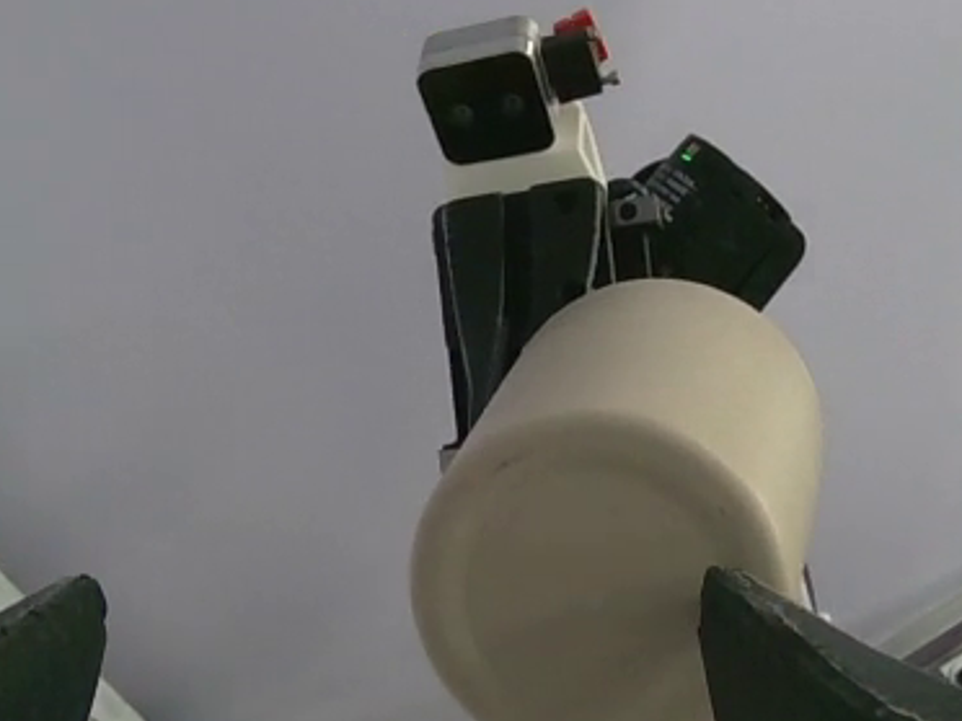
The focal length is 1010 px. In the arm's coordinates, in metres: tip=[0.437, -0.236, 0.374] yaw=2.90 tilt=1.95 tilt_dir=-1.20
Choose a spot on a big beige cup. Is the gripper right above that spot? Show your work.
Big beige cup: at (640, 453)
Where the gripper would land: (403, 582)
Gap right in the picture ≈ 0.004 m
Gap up in the picture ≈ 0.003 m
Picture right, in the arm's axes = (cos(yaw), sin(yaw)) = (cos(2.90), sin(2.90)) = (-0.971, 0.239)
Picture up, in the arm's axes = (-sin(yaw), cos(yaw)) = (-0.239, -0.971)
Move = gap right * picture right + gap up * picture up = 0.004 * (-0.971, 0.239) + 0.003 * (-0.239, -0.971) = (-0.005, -0.002) m
Target = tip + move = (0.437, -0.236) + (-0.005, -0.002) = (0.432, -0.238) m
Length of the move = sqrt((-0.005)^2 + (-0.002)^2) = 0.005 m
Lined up (within 0.02 m)? 0.005 < 0.02, so yes
